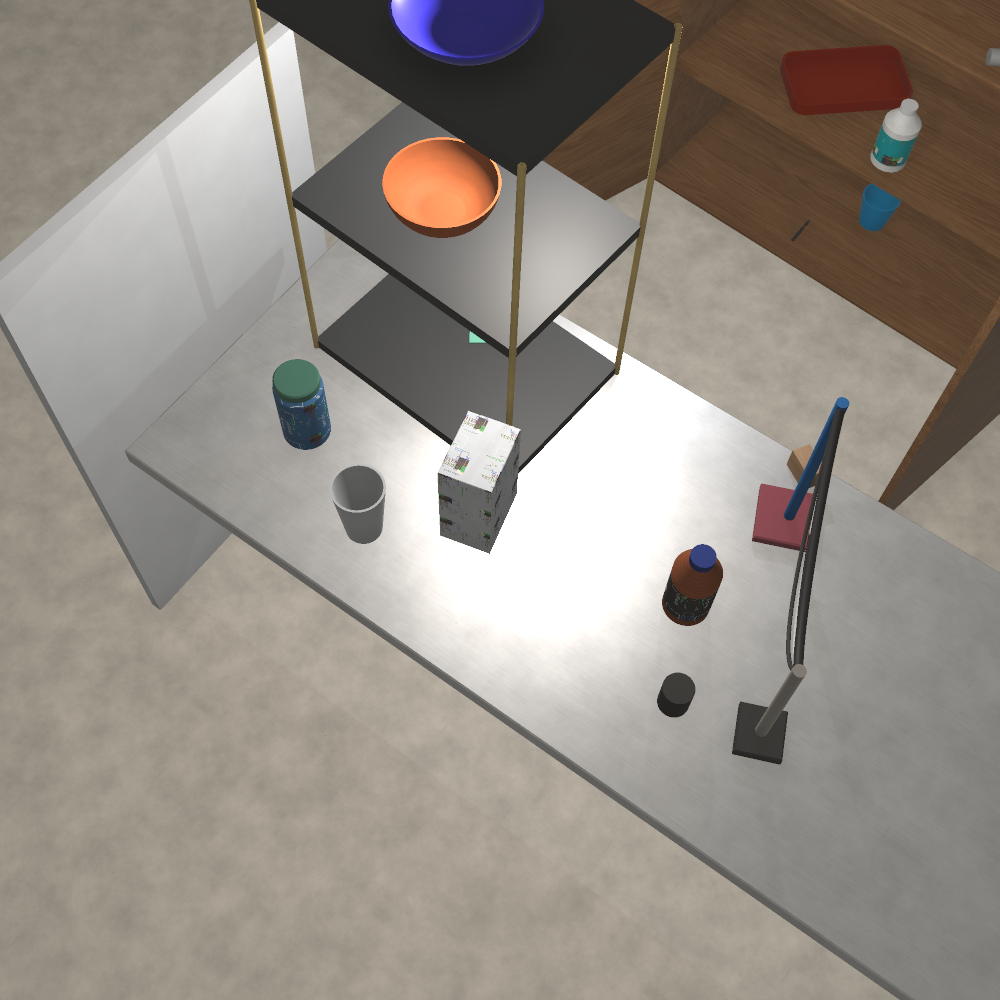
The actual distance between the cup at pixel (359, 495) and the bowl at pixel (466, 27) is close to 0.60 metres.
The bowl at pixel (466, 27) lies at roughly 1.20 metres from the camera.
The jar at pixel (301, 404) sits 1.57 metres from the camera.
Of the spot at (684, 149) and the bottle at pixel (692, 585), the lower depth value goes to the bottle at pixel (692, 585).
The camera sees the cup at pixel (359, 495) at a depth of 1.59 metres.
